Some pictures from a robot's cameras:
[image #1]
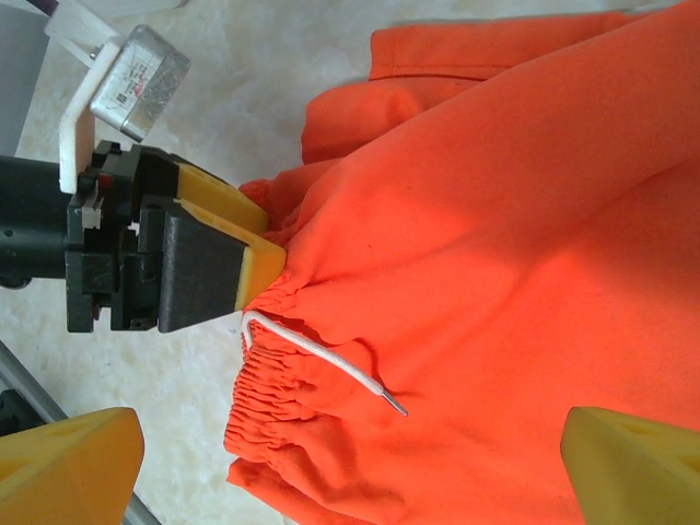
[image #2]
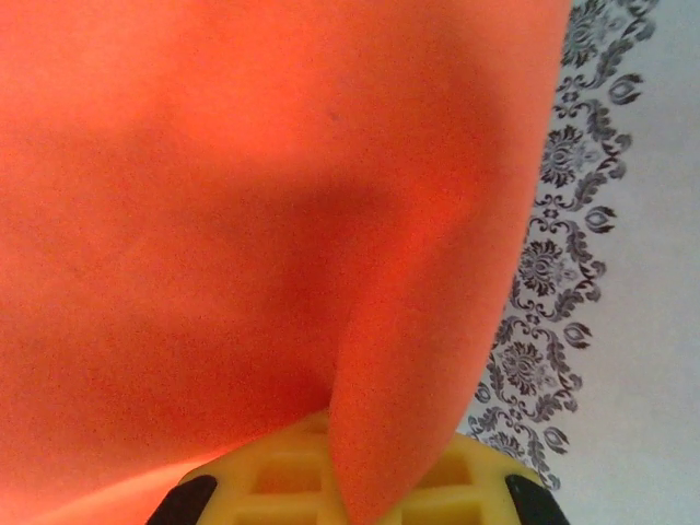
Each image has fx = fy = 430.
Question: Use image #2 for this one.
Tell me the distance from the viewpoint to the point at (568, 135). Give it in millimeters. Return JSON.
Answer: {"result_mm": 217}

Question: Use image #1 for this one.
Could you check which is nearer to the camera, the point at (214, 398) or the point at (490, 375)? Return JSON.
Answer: {"result": "point at (490, 375)"}

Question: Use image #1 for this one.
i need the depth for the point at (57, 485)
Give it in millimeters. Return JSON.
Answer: {"result_mm": 68}

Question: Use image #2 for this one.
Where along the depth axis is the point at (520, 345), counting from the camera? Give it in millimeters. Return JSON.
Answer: {"result_mm": 247}

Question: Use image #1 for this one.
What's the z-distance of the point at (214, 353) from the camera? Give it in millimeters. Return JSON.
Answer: {"result_mm": 338}

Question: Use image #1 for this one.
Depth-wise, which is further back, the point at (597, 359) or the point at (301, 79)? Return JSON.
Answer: {"result": "point at (301, 79)"}

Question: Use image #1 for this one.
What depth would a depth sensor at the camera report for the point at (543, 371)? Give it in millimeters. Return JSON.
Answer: {"result_mm": 199}

